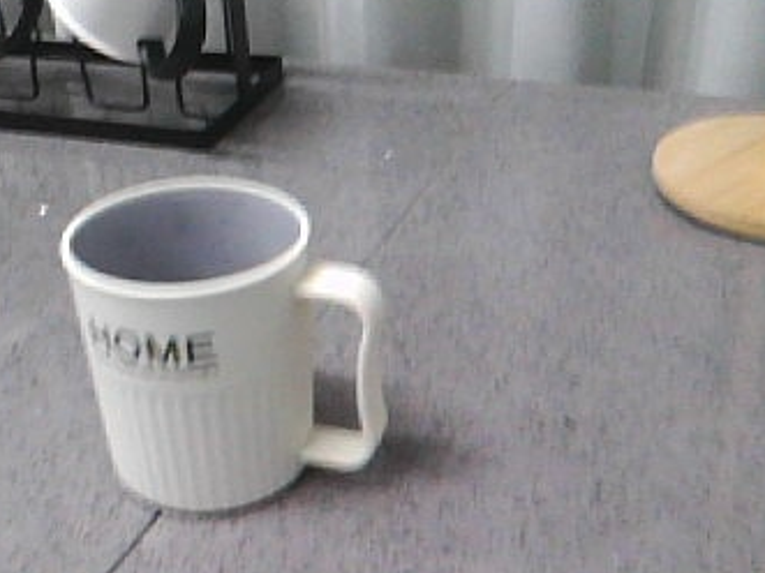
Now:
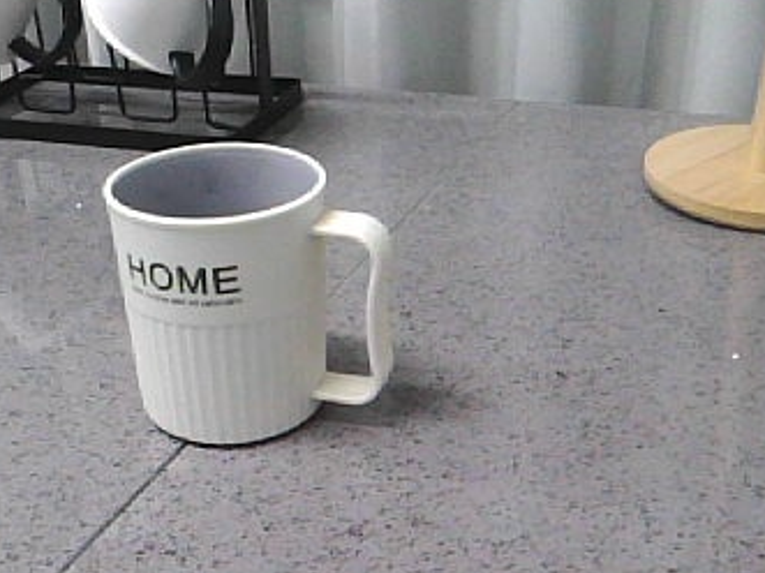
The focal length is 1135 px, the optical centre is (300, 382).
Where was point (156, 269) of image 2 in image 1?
[122, 335]
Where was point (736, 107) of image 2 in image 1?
[748, 88]
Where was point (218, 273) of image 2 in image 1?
[191, 341]
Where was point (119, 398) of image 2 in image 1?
[88, 451]
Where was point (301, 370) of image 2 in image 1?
[285, 433]
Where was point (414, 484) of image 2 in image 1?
[412, 559]
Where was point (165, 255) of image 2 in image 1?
[132, 321]
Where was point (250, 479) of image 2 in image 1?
[232, 555]
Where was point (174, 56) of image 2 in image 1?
[143, 45]
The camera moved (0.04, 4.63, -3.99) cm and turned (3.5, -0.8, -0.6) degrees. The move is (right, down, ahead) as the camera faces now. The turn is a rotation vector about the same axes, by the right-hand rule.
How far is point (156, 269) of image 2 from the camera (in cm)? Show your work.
Same point in image 1: (122, 335)
Lens distortion: small
Corrected for the turn = (122, 335) rotated by (-3.5, 0.8, 0.6) degrees = (138, 403)
Parallax in y = 403 - 269 = 134 px
Pixels from centre = 403 - 382 = 21 px
Depth = (focal length * move down - pixels from centre * move ahead) / parallax = (1135 * 4.63 - 21 * (-3.99)) / 134 = (5255.05 - (-83.79)) / 134 = 5338.84 / 134 = 39.8 cm
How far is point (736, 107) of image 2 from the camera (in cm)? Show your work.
Same point in image 1: (748, 88)
Lens distortion: small
Corrected for the turn = (748, 88) rotated by (-3.5, 0.8, 0.6) degrees = (763, 164)
Parallax in y = 164 - 107 = 57 px
Pixels from centre = 164 - 382 = -218 px
Depth = (focal length * move down - pixels from centre * move ahead) / parallax = (1135 * 4.63 - (-218) * (-3.99)) / 57 = (5255.05 - 869.82) / 57 = 4385.23 / 57 = 76.9 cm
